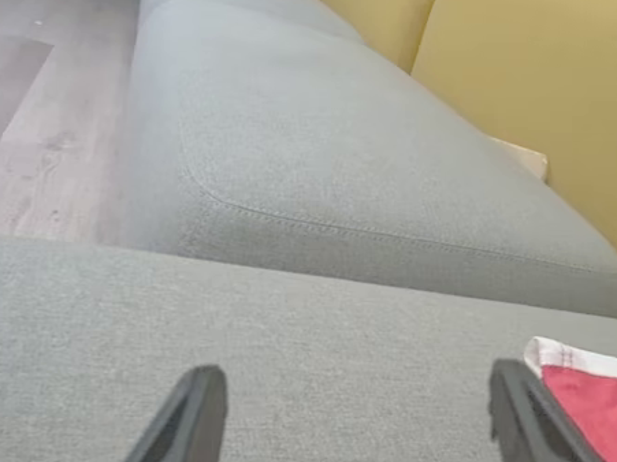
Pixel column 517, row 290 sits 699mm from the camera.
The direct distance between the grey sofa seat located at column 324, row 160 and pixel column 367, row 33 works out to 1390mm.
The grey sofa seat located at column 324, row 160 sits 712mm from the camera.
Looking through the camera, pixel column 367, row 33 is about 2004mm away.
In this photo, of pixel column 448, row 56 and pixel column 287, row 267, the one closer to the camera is pixel column 287, row 267.
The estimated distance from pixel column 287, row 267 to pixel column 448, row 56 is 1041mm.
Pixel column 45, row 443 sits 237mm from the camera.
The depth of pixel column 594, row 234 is 823mm.
